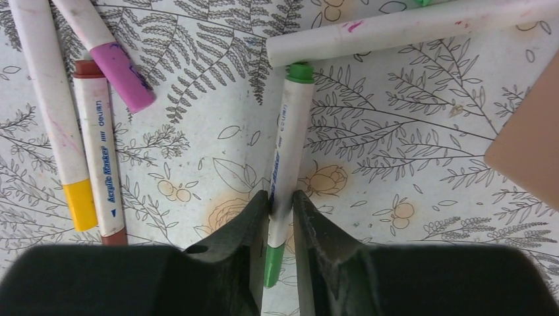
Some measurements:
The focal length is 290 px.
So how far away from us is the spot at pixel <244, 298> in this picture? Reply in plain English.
That's 6 cm.
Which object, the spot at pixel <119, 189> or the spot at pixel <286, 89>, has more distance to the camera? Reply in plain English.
It's the spot at pixel <119, 189>.
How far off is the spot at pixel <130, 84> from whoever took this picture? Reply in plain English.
Its depth is about 13 cm.
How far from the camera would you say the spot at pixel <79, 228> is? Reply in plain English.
Approximately 16 cm.
